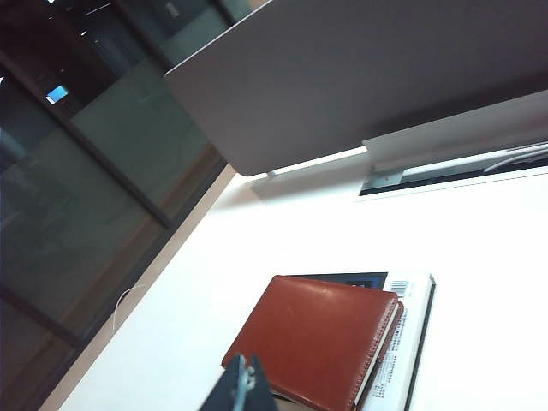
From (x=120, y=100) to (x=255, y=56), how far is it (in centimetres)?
264.3

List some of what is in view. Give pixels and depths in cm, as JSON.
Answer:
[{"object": "red book", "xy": [317, 338], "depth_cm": 46.2}]

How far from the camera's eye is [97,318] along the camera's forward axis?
8.467 feet

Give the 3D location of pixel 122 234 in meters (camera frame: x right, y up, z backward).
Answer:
(-1.135, -0.218, -2.840)

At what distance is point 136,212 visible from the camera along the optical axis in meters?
2.946

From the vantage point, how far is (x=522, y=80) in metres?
0.570

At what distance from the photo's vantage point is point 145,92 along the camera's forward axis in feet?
10.577

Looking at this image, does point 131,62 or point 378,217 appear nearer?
point 378,217

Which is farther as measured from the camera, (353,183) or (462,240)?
(353,183)

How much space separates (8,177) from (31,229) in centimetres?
34.9

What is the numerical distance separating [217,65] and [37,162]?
2.266 metres

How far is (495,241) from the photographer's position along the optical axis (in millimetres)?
474

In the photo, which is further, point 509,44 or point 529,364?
point 509,44

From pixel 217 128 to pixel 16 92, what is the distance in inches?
91.12

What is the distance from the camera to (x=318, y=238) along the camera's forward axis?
0.690 metres

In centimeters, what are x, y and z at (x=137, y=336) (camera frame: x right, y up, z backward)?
(-29.4, -27.6, -81.3)

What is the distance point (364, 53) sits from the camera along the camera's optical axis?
0.643 meters

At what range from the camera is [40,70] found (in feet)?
8.988
